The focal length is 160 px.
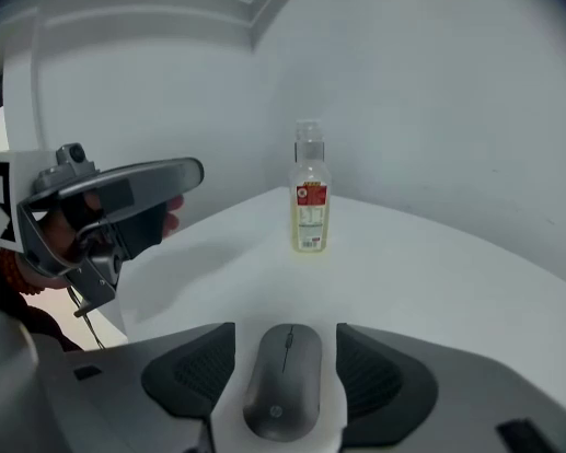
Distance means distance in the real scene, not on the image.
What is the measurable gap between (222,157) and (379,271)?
816 millimetres

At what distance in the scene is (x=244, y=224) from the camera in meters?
0.411

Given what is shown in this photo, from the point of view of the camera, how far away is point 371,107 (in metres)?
0.489

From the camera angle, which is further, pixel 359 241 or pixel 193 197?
pixel 193 197

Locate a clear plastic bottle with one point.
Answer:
(308,192)

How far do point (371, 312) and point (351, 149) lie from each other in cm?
60.8

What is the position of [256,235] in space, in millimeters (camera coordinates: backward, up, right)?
(-363, -20, -58)

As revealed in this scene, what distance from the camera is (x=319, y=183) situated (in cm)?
22.8

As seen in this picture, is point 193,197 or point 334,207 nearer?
point 334,207

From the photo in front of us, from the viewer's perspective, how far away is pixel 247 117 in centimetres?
79.7

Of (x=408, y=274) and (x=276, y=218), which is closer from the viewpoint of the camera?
(x=408, y=274)

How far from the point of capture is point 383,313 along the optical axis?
179mm

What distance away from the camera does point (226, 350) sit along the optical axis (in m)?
0.074

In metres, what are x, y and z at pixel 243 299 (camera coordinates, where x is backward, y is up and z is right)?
(-0.217, -0.103, -0.056)

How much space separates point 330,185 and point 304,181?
38 millimetres

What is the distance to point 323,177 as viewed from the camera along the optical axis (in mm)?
228

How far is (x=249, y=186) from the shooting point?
0.934m

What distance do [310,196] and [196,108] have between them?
0.741 metres
